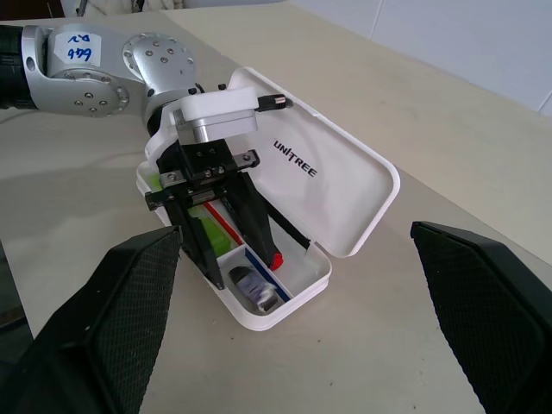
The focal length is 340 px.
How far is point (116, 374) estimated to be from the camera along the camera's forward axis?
6.2 cm

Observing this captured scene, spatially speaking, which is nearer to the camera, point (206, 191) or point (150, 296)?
point (150, 296)

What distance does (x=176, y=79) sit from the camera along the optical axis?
0.256 metres

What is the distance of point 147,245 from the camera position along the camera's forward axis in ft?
0.263

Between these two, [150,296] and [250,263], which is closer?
[150,296]

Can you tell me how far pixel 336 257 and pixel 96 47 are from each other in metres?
0.248

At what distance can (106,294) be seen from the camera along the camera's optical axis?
63 mm

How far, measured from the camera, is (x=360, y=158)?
0.869 feet

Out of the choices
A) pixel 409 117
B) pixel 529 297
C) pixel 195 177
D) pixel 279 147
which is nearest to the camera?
pixel 529 297

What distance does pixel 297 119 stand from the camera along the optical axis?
296mm

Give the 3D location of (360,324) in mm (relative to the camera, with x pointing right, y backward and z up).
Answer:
(67, -256, -90)

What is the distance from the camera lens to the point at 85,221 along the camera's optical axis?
0.957 ft

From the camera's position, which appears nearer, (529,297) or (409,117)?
(529,297)

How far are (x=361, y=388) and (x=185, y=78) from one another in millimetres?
254

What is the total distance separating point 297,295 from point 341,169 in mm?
106

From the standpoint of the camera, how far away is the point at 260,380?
8.57 inches

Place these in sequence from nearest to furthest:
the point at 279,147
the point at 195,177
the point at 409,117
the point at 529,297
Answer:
the point at 529,297
the point at 195,177
the point at 279,147
the point at 409,117

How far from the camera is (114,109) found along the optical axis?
25.6cm

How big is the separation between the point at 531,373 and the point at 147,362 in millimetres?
74

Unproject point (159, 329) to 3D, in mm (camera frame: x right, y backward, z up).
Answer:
(-27, -82, -30)

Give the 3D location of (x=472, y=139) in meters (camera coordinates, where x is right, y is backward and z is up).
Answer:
(0.300, -0.506, 0.100)

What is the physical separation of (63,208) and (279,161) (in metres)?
0.198
